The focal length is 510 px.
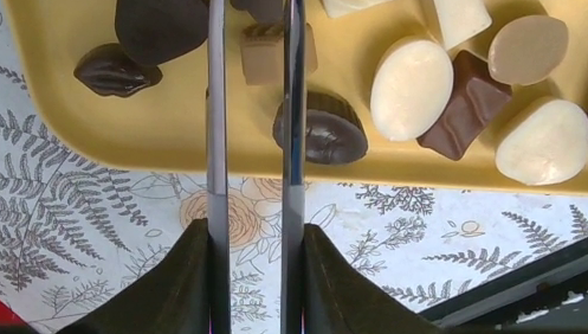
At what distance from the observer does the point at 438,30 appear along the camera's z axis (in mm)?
164

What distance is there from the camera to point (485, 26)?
0.16 m

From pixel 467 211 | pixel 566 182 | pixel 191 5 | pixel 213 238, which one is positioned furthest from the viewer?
pixel 467 211

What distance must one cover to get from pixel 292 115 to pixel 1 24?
0.422ft

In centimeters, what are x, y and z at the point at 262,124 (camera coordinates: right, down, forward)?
(-1.3, -1.7, 20.7)

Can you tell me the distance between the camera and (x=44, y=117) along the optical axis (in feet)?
0.64

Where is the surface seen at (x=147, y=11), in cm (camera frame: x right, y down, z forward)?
(-4.7, -5.0, 16.1)

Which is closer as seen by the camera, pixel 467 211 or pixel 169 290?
pixel 169 290

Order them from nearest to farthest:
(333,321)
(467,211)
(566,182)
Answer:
(333,321)
(566,182)
(467,211)

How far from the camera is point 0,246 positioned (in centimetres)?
26.2

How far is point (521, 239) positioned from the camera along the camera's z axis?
24.1 centimetres

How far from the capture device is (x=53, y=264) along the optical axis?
26.9 centimetres

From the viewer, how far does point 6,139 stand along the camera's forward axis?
0.22 meters

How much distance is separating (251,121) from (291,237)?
0.09 m

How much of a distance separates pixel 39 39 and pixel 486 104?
0.16 m

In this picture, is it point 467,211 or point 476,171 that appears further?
point 467,211

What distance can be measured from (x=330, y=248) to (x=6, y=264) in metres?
0.23

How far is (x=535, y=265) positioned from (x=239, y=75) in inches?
6.81

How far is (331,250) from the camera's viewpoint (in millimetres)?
116

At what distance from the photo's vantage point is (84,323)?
0.07 meters

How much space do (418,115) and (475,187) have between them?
0.143ft

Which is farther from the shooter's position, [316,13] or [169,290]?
[316,13]

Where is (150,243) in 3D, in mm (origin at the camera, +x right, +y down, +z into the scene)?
(-73, 39, 255)
